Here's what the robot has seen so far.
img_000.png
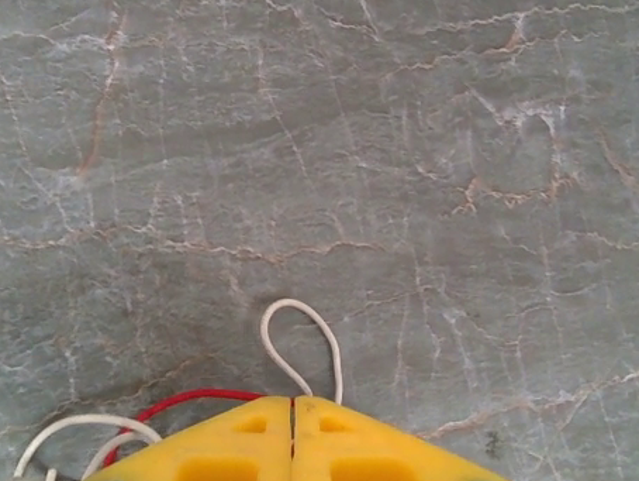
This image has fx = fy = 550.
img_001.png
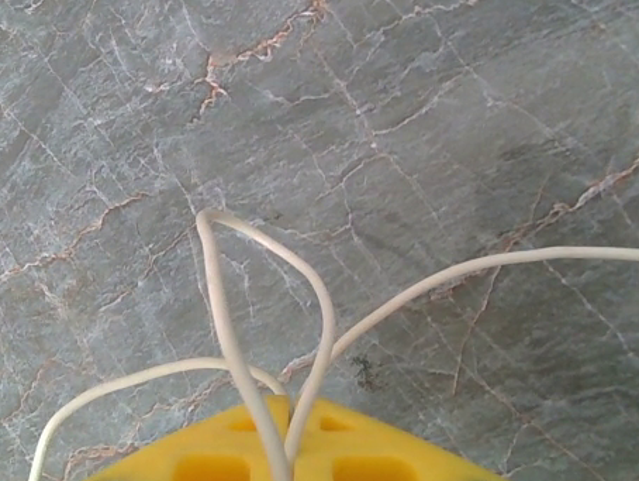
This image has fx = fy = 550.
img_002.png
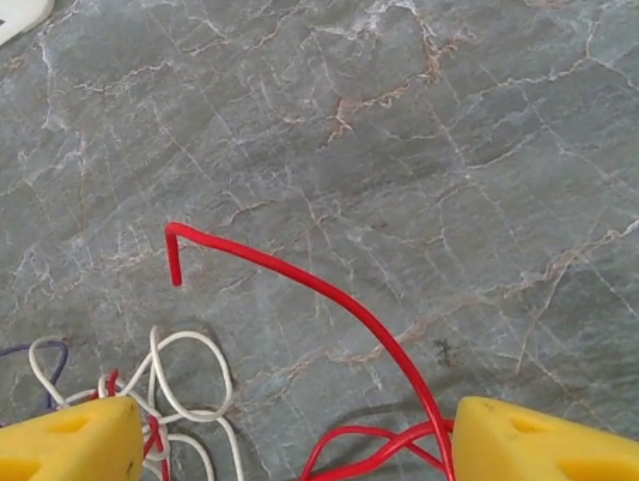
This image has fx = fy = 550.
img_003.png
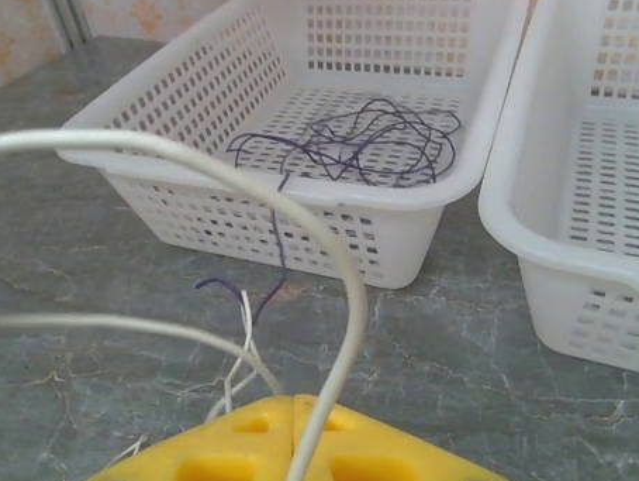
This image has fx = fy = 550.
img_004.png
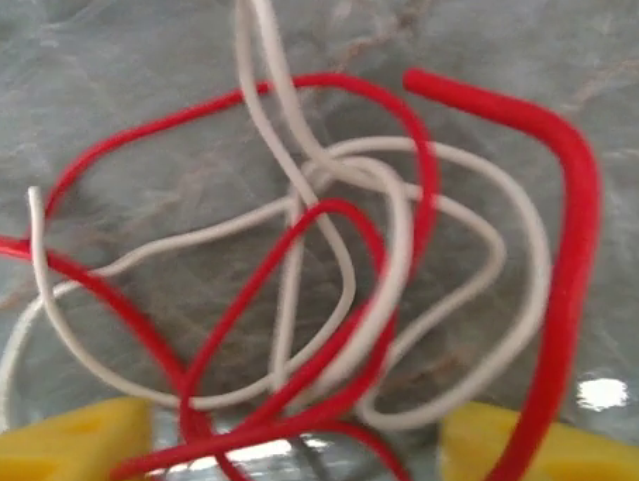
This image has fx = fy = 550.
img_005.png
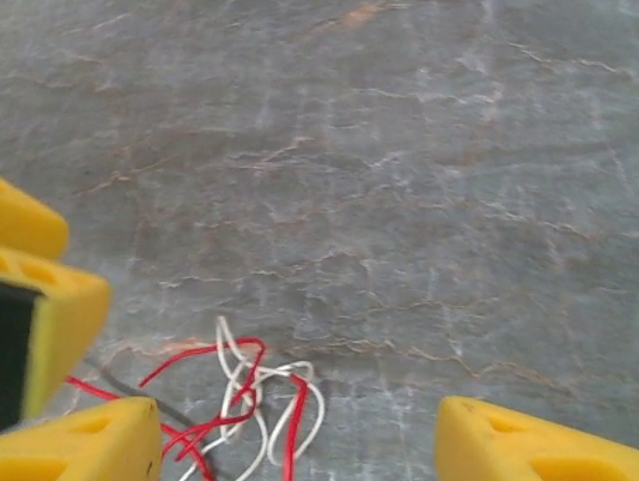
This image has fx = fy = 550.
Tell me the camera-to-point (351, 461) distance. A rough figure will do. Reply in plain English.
It's 200 mm away.
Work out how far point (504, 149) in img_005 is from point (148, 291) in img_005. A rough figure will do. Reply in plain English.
Somewhere around 168 mm.
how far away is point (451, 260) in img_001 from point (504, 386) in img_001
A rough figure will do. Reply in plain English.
Just about 26 mm.
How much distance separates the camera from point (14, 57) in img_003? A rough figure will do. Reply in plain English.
747 mm or so.
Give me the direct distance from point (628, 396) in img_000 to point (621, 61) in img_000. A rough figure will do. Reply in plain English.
I'd say 112 mm.
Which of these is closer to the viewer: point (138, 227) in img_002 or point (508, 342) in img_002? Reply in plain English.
That would be point (508, 342) in img_002.
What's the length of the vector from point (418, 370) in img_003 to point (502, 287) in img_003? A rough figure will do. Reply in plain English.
Best guess: 83 mm.
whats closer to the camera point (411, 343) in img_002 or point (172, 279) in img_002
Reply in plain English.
Going with point (411, 343) in img_002.
